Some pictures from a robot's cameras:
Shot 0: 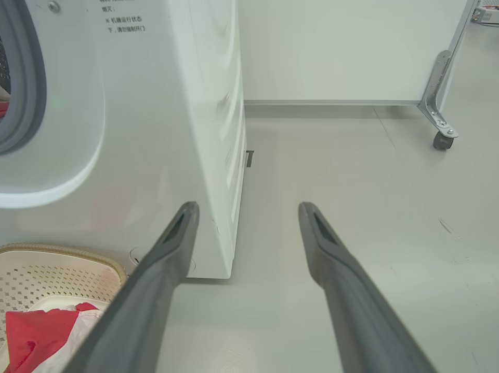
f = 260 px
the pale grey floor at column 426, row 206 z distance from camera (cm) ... 59.4
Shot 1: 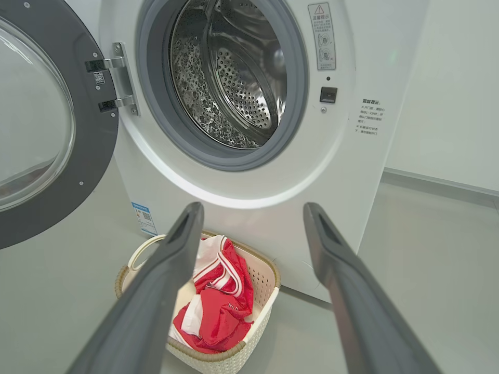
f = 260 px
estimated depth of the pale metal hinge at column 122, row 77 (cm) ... 49.1
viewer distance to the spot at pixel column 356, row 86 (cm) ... 33.0
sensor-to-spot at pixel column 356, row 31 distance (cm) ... 30.9
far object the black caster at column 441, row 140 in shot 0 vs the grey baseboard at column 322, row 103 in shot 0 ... grey baseboard
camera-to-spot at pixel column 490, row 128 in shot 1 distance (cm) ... 76.1
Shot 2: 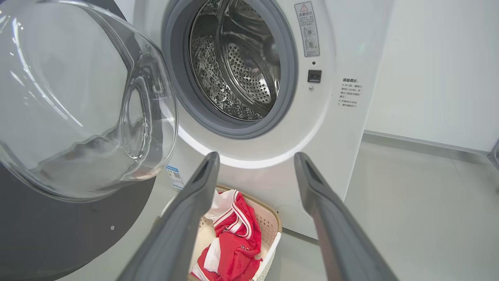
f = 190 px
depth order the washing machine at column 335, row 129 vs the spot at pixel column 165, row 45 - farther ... spot at pixel column 165, row 45
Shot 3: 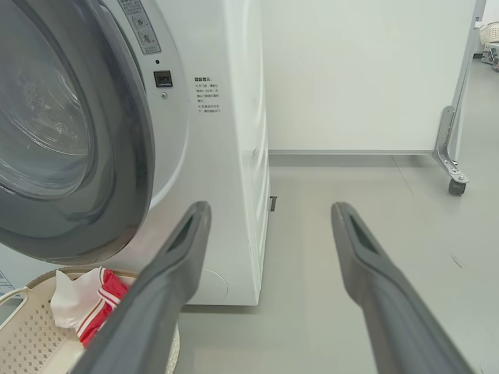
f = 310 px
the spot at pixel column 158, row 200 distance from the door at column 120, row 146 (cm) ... 16.0
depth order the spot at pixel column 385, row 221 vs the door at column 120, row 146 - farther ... spot at pixel column 385, row 221
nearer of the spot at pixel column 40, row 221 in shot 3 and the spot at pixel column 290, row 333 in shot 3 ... spot at pixel column 40, row 221 in shot 3
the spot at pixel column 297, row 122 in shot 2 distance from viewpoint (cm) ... 37.5
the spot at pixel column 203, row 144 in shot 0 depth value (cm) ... 27.4
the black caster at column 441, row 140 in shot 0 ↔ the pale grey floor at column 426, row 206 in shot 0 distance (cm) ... 26.8
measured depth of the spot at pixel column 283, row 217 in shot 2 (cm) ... 52.8
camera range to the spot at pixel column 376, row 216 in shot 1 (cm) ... 84.9
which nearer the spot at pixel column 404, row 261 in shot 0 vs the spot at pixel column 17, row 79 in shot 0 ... spot at pixel column 17, row 79 in shot 0
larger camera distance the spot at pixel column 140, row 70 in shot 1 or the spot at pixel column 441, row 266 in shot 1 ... spot at pixel column 441, row 266 in shot 1
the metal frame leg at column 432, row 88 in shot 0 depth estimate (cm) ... 79.6
